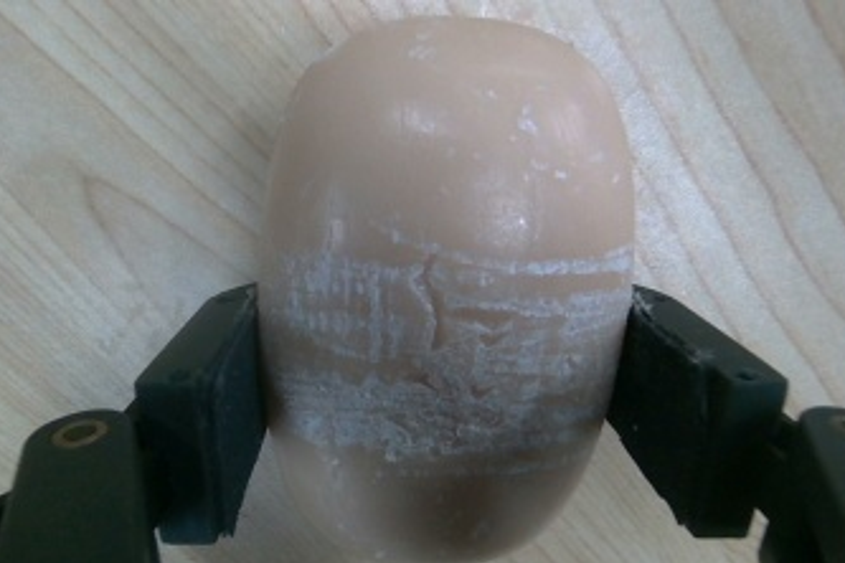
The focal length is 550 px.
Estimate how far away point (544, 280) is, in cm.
6.8
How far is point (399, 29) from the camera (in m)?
0.068
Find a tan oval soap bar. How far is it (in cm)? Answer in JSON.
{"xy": [447, 257], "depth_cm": 6.5}
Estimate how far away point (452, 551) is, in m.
0.082
